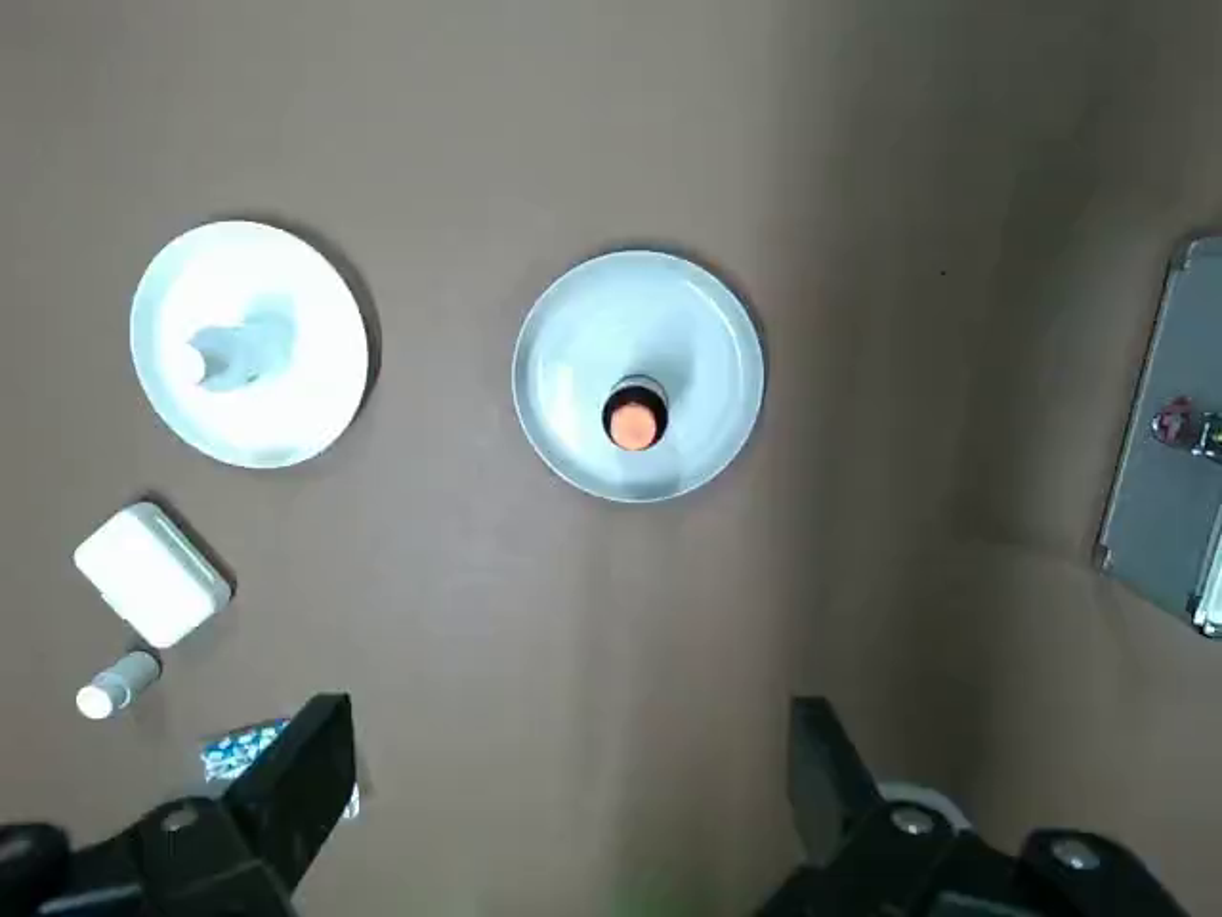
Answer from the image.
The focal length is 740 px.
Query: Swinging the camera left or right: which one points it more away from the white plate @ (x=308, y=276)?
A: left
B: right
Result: B
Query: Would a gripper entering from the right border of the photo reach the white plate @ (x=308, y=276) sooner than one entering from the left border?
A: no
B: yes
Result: A
